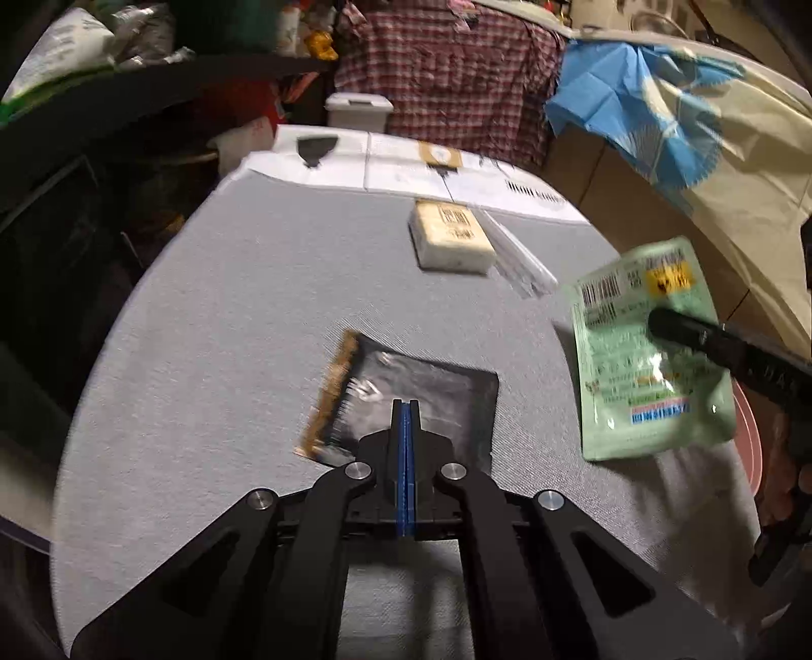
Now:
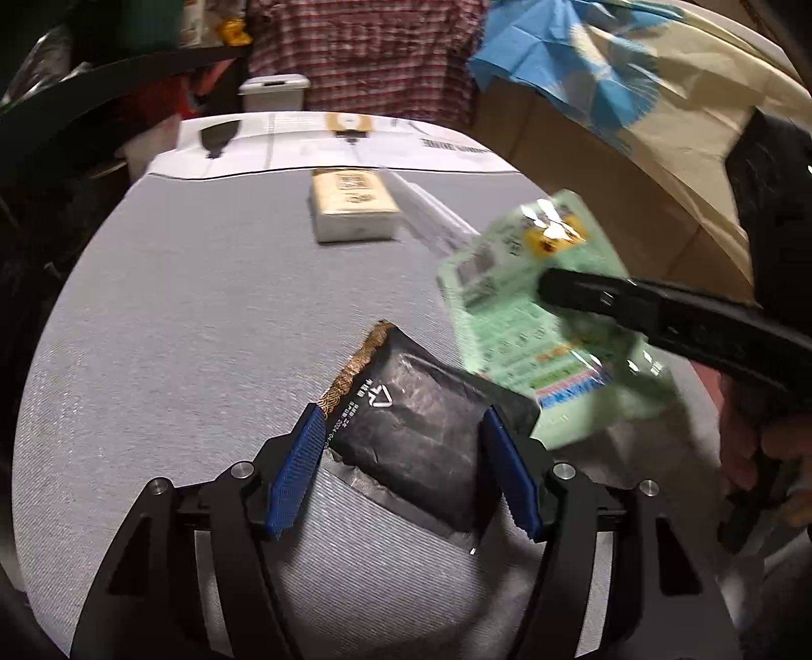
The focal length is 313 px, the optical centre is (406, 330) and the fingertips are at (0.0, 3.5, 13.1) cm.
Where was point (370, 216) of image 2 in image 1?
[469, 251]
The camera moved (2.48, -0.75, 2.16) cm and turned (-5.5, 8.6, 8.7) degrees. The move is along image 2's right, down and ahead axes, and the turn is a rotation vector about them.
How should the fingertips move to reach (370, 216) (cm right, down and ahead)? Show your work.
Match in image 1: (469, 251)
Lens distortion: too large to triangulate
Estimated depth: about 18.8 cm
Right of the camera: about -2.3 cm
Down from the camera: about -7.2 cm
From the fingertips = (right, down, depth) - fingertips = (-2.3, -7.2, 18.8) - (0.0, 3.5, 13.1) = (-2.3, -10.7, 5.7) cm
Between the fingers? no
